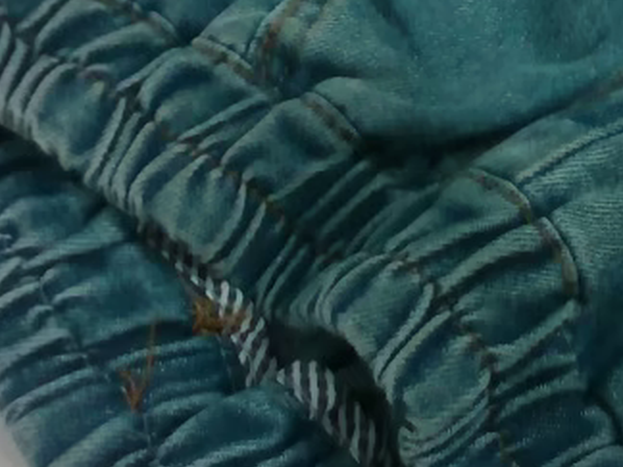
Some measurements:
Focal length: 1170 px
In the real scene, the point at (358, 133) and the point at (548, 216) are separated by 4.1 cm, point to point.
Weighing the point at (12, 33) against the point at (456, 373) for camera distance, the nearer is the point at (456, 373).
In camera coordinates, the point at (566, 246) has a depth of 20.9 cm.
The point at (566, 246) and the point at (456, 373) are 3.2 cm apart.
